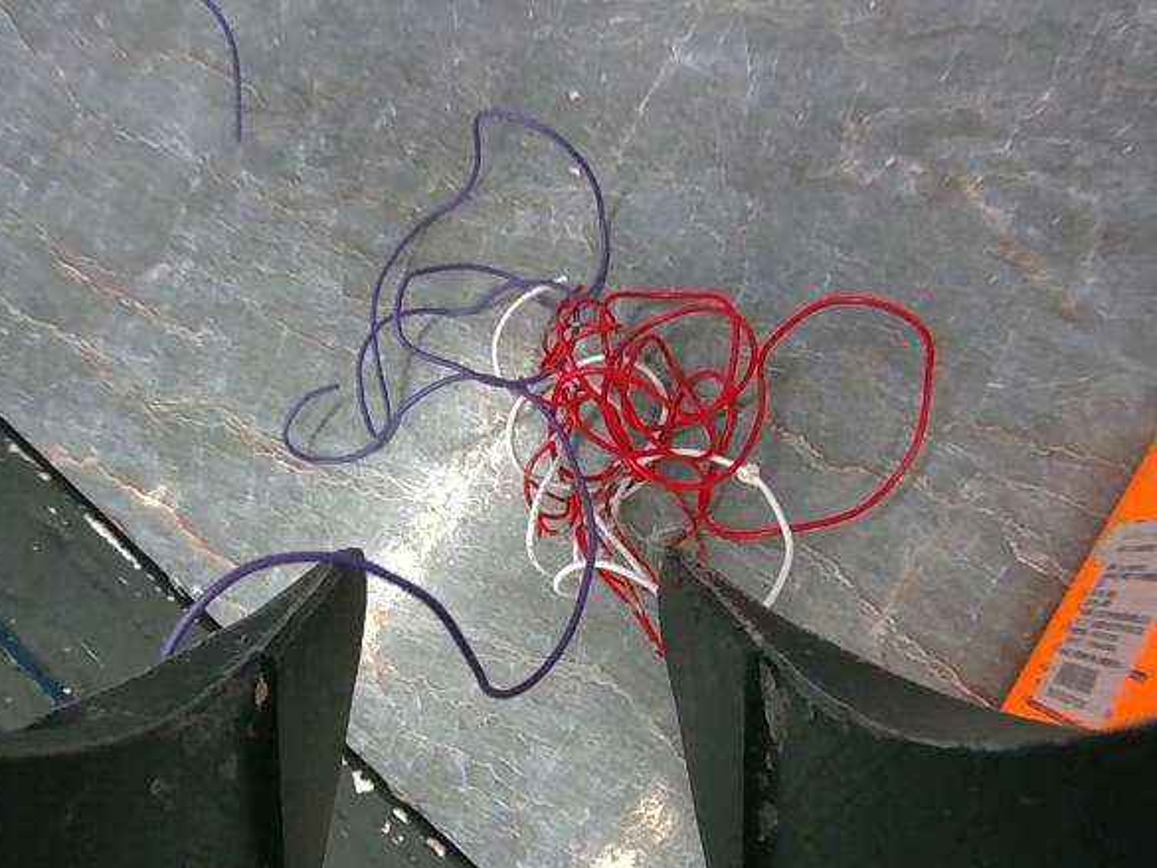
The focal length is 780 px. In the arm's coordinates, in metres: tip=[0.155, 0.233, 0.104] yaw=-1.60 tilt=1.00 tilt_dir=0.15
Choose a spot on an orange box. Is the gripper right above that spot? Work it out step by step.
Orange box: at (1088, 677)
Spot straight below the gripper: (589, 561)
Error right in the picture ≈ 0.120 m
Error up in the picture ≈ -0.027 m
Picture right, in the arm's axes = (cos(yaw), sin(yaw)) = (cos(-1.60), sin(-1.60)) = (-0.029, -1.000)
Picture up, in the arm's axes = (-sin(yaw), cos(yaw)) = (1.000, -0.029)
Move = error right × picture right + error up × picture up = 0.120 × (-0.029, -1.000) + (-0.027) × (1.000, -0.029) = (-0.030, -0.119) m
New position = tip + move = (0.155, 0.233) + (-0.030, -0.119) = (0.125, 0.114) m
Distance to move = √((-0.030)² + (-0.119)²) = 0.123 m
Lined up (within 0.02 m)? 0.123 ≥ 0.02, so no
